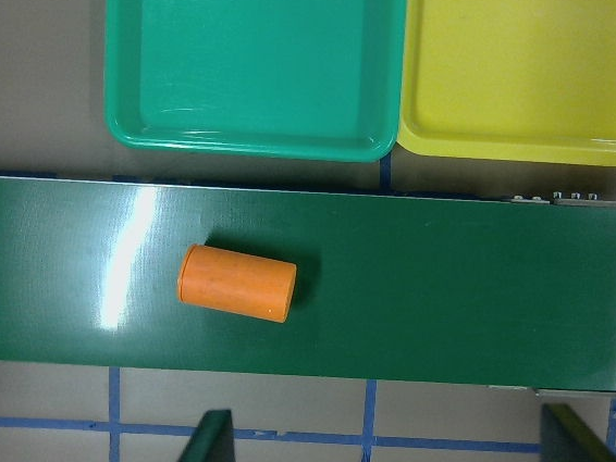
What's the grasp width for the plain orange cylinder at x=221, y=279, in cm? Maybe 4.4 centimetres.
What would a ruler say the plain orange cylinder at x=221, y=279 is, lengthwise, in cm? It comes to about 8.6 centimetres.
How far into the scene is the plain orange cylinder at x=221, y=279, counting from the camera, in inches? Around 14.8 inches.
